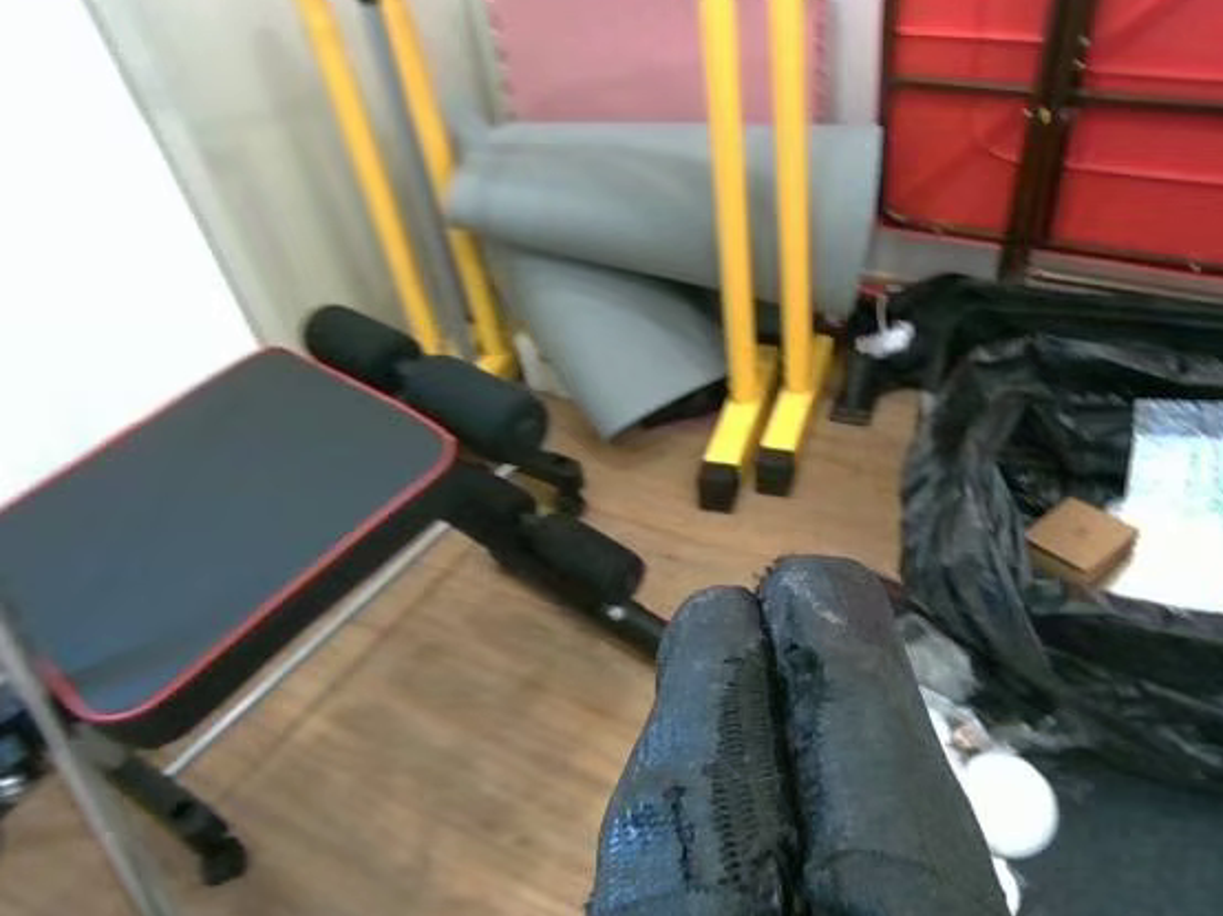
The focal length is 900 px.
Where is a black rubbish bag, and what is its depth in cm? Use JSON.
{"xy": [1184, 694], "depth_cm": 79.5}
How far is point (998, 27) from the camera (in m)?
1.077
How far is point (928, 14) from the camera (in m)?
1.103
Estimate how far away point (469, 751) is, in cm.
97.3
